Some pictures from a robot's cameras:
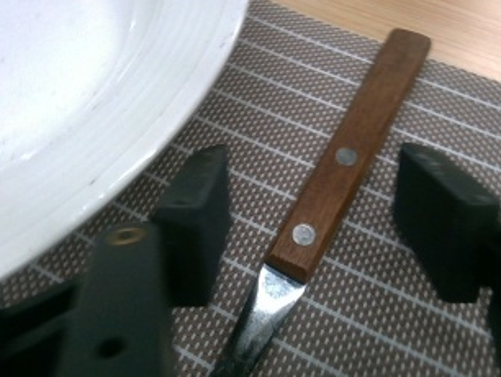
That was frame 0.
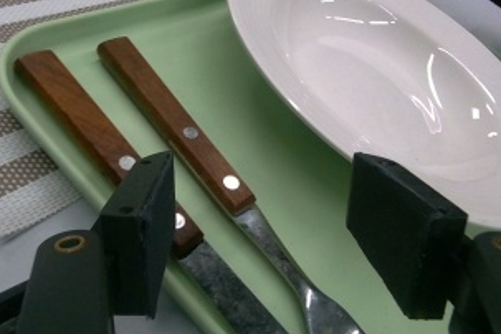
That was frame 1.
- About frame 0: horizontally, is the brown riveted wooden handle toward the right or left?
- right
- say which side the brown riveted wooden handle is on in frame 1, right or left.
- left
